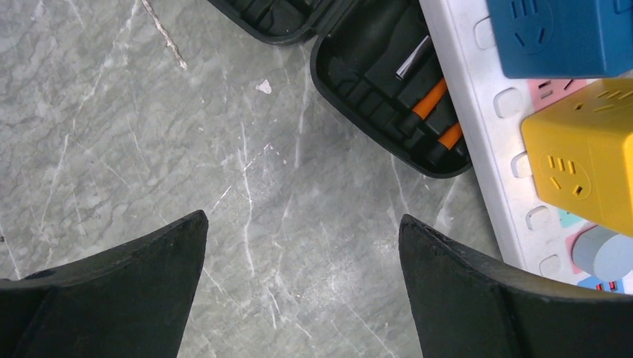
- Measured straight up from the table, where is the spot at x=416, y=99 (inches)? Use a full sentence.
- Relative to the table, the height of the spot at x=416, y=99 is 1.0 inches.
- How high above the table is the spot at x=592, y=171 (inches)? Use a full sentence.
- The spot at x=592, y=171 is 4.2 inches above the table.
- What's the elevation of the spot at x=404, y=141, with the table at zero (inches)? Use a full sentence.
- Measured up from the table, the spot at x=404, y=141 is at 0.8 inches.
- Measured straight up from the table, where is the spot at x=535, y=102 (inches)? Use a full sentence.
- Measured up from the table, the spot at x=535, y=102 is at 2.7 inches.
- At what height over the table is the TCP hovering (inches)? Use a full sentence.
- The fingertips are 4.8 inches off the table.
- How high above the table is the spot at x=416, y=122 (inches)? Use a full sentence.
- Measured up from the table, the spot at x=416, y=122 is at 1.0 inches.
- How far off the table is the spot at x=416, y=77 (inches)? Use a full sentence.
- Relative to the table, the height of the spot at x=416, y=77 is 1.0 inches.
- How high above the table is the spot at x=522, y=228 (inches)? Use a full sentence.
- The spot at x=522, y=228 is 2.2 inches above the table.
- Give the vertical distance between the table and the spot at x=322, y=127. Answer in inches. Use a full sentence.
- Relative to the table, the height of the spot at x=322, y=127 is 0.0 inches.
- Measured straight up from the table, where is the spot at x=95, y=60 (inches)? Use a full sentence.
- Relative to the table, the height of the spot at x=95, y=60 is 0.0 inches.
